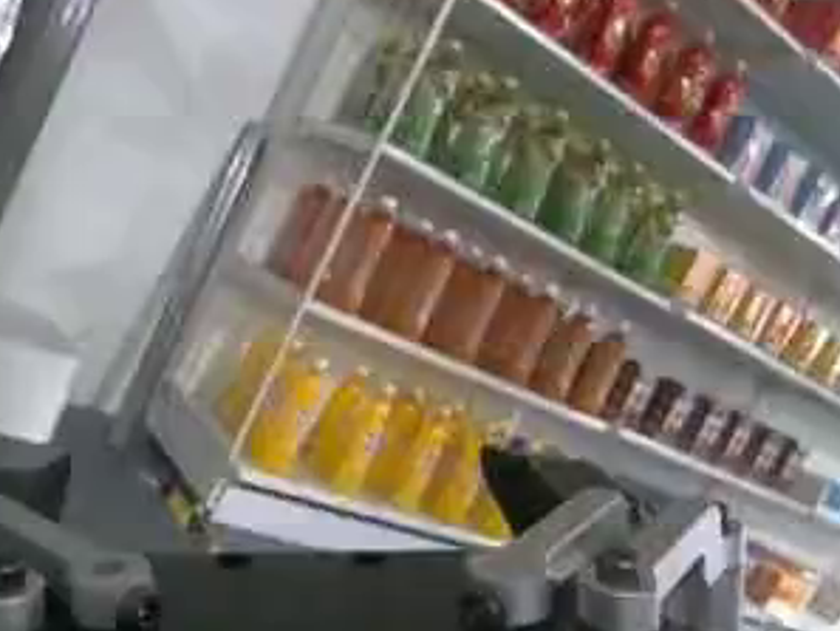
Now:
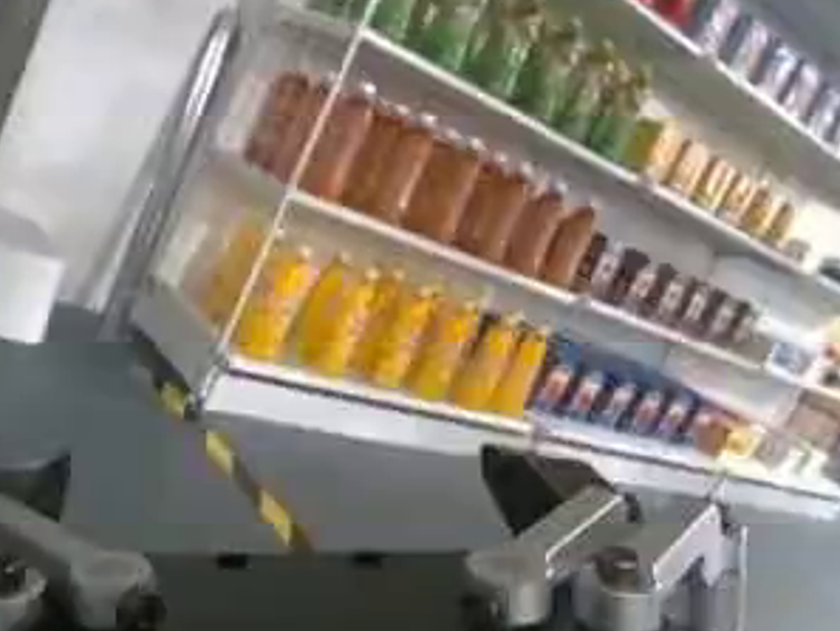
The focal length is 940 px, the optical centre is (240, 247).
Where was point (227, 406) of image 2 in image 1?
[235, 519]
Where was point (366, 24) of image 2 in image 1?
[386, 138]
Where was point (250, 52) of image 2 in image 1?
[274, 162]
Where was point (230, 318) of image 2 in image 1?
[241, 427]
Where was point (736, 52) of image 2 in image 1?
[772, 181]
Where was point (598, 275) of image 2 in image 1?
[630, 404]
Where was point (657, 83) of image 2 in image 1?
[690, 209]
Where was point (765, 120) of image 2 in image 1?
[805, 250]
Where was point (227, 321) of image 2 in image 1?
[238, 430]
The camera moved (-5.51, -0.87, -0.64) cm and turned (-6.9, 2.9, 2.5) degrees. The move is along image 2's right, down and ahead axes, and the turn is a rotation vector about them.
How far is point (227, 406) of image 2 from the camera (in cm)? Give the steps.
Match in image 1: (235, 519)
Lens distortion: small
With the camera's turn undone = (235, 519) rotated by (6.9, -2.9, -2.5) degrees = (197, 401)
Parallax in x = 197 - 227 = -30 px
Pixels from centre = 197 - 240 = -43 px
Depth = (focal length * move right - pixels from centre * move ahead) / parallax = (940 * (-5.51) - (-43) * (-0.64)) / (-30) = (-5179.4 - 27.52) / (-30) = -5206.92 / (-30) = 173.6 cm
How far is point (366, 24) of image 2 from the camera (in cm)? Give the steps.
Match in image 1: (386, 138)
Lens distortion: small
With the camera's turn undone = (386, 138) rotated by (6.9, -2.9, -2.5) degrees = (333, 17)
Parallax in x = 333 - 366 = -33 px
Pixels from centre = 333 - 240 = 93 px
Depth = (focal length * move right - pixels from centre * move ahead) / parallax = (940 * (-5.51) - 93 * (-0.64)) / (-33) = (-5179.4 - (-59.52)) / (-33) = -5119.88 / (-33) = 155.1 cm
